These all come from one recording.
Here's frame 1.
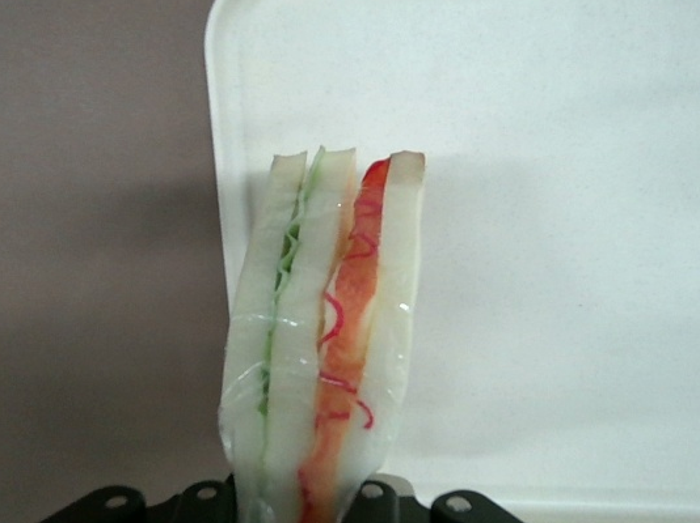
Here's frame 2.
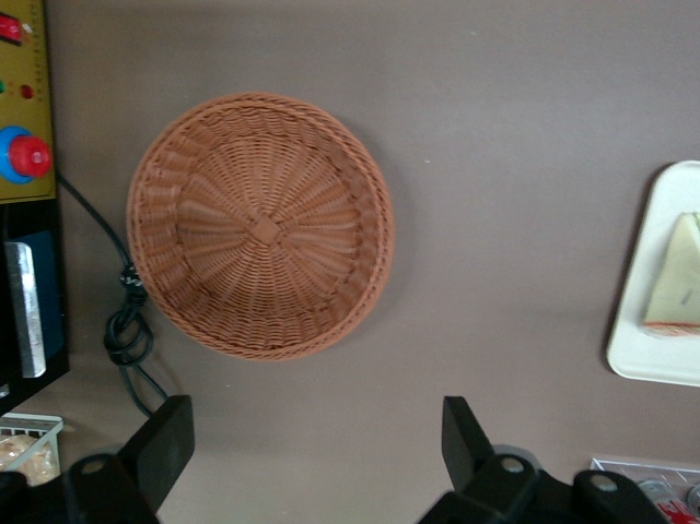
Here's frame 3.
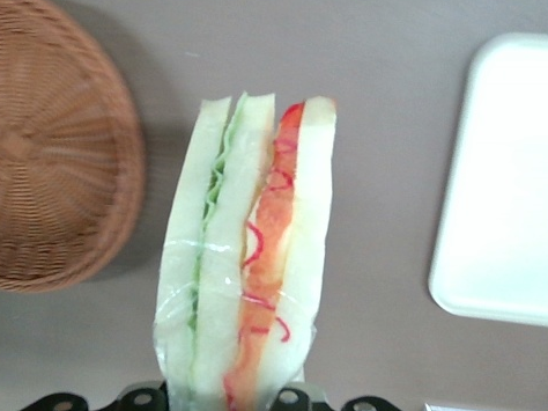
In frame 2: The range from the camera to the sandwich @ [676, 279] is 49.2cm.
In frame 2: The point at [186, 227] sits 50.4cm from the camera.
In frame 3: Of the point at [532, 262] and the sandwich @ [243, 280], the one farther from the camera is the point at [532, 262].
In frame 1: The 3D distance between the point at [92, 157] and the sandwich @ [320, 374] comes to 17.3cm.
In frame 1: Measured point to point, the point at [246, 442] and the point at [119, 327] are 16.8cm apart.
